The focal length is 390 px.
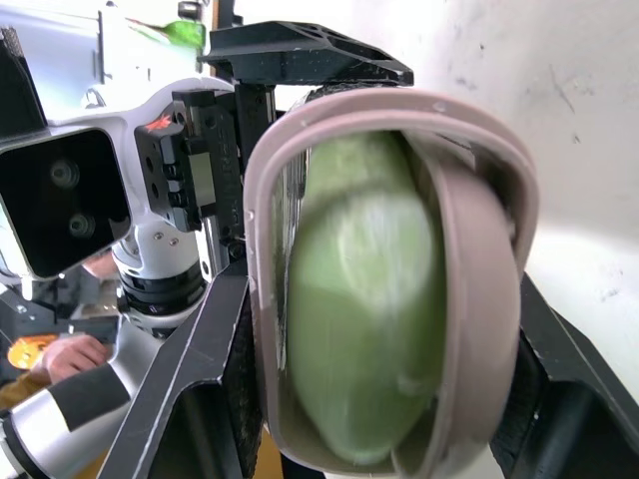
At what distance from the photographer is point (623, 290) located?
104mm

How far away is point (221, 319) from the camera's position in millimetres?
66

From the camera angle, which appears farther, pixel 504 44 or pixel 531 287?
pixel 504 44

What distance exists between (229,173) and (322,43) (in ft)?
0.201

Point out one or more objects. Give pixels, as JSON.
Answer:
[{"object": "case", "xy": [469, 269]}]

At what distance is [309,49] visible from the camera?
0.091 metres

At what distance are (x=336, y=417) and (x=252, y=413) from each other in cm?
1.5

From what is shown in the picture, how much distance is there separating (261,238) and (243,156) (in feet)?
0.269

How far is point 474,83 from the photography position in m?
0.159

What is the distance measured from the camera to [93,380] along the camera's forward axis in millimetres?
287

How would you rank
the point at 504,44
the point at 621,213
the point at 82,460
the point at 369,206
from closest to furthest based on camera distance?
the point at 369,206
the point at 621,213
the point at 504,44
the point at 82,460

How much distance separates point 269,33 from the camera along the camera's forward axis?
103 millimetres

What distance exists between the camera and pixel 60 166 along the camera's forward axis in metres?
0.127

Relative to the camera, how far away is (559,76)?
124 mm

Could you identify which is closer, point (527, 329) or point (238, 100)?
point (527, 329)

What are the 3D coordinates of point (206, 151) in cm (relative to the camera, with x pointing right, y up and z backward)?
(-3.8, 3.0, -13.0)

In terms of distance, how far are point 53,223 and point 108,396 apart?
20.8 cm

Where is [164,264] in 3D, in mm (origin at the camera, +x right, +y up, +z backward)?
(-104, -17, -259)
